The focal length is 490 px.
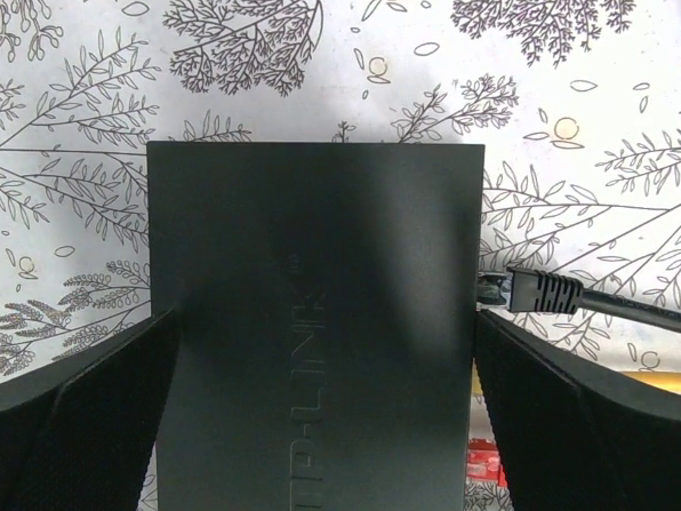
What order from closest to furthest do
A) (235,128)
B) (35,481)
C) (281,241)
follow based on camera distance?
(35,481)
(281,241)
(235,128)

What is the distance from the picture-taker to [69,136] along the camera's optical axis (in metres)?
0.173

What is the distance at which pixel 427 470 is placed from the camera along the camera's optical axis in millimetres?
150

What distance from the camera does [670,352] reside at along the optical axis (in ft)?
0.544

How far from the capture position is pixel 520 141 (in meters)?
0.161

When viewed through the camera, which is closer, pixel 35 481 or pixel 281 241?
pixel 35 481

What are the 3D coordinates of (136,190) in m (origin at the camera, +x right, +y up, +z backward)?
(-0.073, 0.023, -0.174)

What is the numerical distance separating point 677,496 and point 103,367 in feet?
0.319

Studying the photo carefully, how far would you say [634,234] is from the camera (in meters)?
0.162

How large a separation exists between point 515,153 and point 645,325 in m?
0.073

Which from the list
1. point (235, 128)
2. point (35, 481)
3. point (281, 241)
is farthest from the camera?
point (235, 128)

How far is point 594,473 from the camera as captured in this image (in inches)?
3.15

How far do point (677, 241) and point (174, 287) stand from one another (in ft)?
0.534

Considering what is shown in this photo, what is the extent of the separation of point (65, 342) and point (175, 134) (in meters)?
0.090

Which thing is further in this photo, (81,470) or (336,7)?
(336,7)

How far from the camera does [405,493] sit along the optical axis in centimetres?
15.1

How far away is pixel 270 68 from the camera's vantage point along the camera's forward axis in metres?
0.164

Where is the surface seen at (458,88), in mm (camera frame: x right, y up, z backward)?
(39, 55, -160)

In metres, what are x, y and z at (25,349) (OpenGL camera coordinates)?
(-0.121, -0.036, -0.186)

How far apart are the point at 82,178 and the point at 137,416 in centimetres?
10.0

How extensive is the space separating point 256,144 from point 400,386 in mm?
84

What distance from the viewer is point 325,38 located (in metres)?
0.162
